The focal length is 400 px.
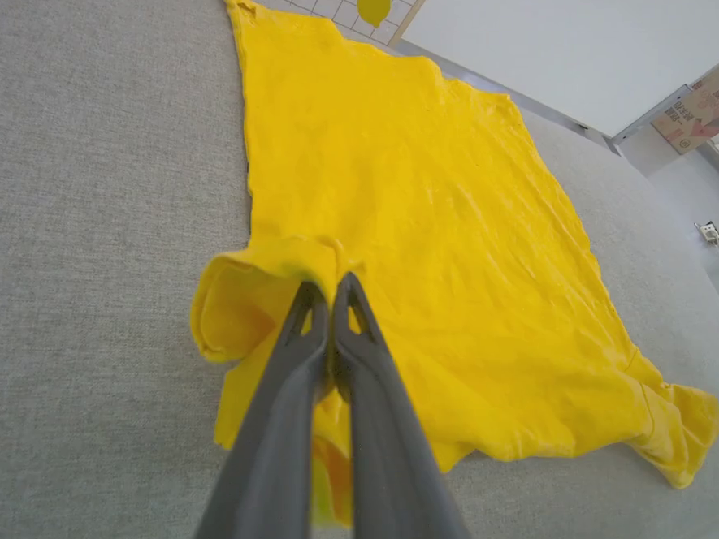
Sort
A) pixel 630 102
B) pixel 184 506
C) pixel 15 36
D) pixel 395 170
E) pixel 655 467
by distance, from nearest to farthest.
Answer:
pixel 184 506, pixel 15 36, pixel 395 170, pixel 655 467, pixel 630 102

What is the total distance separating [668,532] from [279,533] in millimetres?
396

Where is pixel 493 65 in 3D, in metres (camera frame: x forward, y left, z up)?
(1.238, -0.410, 0.629)

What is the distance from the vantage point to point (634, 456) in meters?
0.318

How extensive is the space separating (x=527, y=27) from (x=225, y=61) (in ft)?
3.858

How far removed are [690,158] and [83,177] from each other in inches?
126.29

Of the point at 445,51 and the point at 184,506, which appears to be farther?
the point at 445,51

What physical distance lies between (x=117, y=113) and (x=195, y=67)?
0.225ft

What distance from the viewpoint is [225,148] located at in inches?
8.83

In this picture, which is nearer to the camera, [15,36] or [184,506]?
[184,506]

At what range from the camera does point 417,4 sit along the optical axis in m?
0.850

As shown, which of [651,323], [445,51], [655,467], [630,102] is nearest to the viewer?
[655,467]

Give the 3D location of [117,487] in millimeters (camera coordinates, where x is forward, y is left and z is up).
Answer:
(141, 92, -83)

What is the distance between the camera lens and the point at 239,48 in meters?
0.265

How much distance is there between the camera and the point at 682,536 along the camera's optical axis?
12.89 inches

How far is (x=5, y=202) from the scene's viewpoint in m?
0.153

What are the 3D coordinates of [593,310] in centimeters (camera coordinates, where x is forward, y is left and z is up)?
(35.3, -19.6, -3.4)

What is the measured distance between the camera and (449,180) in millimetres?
320

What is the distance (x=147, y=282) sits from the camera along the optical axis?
17.2cm

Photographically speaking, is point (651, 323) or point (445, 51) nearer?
point (651, 323)

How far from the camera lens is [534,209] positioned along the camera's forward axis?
37.5 cm

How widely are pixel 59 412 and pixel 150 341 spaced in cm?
4.2

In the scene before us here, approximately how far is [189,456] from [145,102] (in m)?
0.188
